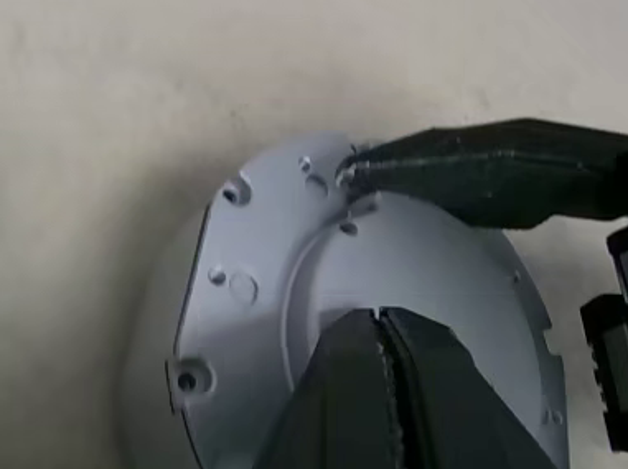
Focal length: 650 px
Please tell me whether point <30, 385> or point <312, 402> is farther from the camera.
point <30, 385>

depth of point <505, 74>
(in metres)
0.255

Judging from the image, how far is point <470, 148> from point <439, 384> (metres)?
0.071

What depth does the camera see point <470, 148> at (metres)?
0.131

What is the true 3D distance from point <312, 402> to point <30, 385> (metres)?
0.065

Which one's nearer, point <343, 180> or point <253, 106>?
point <343, 180>

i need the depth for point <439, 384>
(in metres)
0.071

